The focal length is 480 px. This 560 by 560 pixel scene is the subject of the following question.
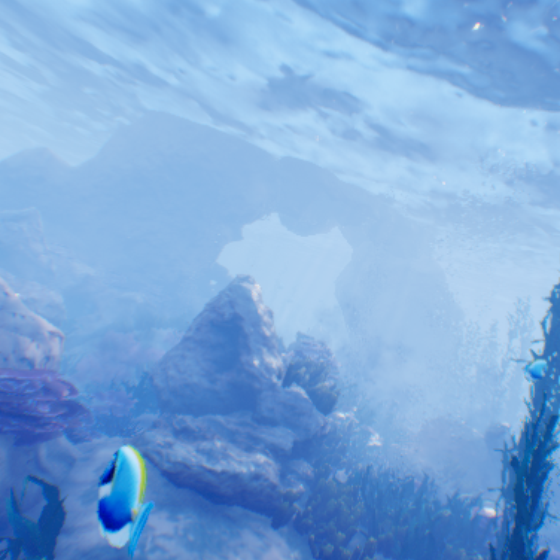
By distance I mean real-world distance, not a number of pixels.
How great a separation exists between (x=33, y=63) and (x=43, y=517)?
2732 centimetres

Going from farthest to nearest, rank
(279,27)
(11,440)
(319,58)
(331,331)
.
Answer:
(331,331), (319,58), (279,27), (11,440)

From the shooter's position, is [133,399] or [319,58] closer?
[133,399]

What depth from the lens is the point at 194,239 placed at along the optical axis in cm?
2911

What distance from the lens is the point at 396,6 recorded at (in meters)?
12.0

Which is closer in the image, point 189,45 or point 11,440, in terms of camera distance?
point 11,440

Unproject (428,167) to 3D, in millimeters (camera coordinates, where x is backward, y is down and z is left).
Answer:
(-22650, -5654, -7478)

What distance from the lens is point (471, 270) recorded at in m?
46.7

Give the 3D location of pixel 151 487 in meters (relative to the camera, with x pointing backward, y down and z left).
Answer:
(-8.28, 3.29, 1.97)

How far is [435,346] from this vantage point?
33197 millimetres

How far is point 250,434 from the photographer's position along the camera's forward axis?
1016 cm

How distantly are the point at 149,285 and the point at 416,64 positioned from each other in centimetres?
1783

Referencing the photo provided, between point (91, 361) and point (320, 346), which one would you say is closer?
point (320, 346)

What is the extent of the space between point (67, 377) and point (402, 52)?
16131 mm

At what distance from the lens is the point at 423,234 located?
3563 cm

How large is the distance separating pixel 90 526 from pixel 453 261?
1687 inches

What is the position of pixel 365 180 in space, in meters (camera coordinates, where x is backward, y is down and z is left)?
(-28.39, -6.13, -5.38)

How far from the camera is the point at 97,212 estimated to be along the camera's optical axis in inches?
1077

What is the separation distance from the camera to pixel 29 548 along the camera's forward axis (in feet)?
22.1

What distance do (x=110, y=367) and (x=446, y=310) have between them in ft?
76.1

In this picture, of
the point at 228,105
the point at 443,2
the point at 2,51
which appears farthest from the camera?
the point at 2,51

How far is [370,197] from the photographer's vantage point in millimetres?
31183

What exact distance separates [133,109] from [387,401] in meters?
23.2
